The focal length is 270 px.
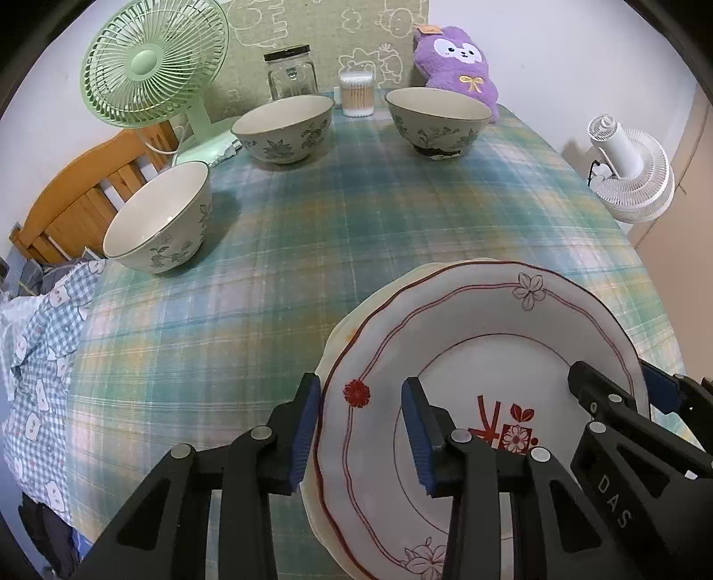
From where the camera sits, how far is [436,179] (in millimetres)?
265

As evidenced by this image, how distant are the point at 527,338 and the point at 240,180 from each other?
0.34m

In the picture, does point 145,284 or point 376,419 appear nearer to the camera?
point 376,419

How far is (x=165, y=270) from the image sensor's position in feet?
0.65

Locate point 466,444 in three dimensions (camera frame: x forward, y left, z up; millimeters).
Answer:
(69, -31, -39)

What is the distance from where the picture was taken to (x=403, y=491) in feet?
0.36

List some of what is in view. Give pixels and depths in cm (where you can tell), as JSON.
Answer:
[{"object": "purple plush", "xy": [459, 63]}, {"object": "plaid tablecloth", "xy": [357, 232], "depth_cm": 23.0}, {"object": "green desk fan", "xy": [152, 67]}, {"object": "cotton swab tub", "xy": [357, 94], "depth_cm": 33.0}, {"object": "glass jar", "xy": [292, 74]}]

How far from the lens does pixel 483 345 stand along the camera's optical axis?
13.3 centimetres

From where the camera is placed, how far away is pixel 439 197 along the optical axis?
24.9 cm

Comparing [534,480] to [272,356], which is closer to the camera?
[534,480]

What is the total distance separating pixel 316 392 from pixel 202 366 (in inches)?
4.92

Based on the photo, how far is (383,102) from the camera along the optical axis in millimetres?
399

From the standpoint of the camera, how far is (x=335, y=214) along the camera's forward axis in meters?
0.24

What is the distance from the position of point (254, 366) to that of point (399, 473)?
118 mm

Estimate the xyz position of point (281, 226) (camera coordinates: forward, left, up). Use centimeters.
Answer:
(24.2, 7.3, 7.9)

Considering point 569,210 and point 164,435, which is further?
point 569,210

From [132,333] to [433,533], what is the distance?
0.29 m

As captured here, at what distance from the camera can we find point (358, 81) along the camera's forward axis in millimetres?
310
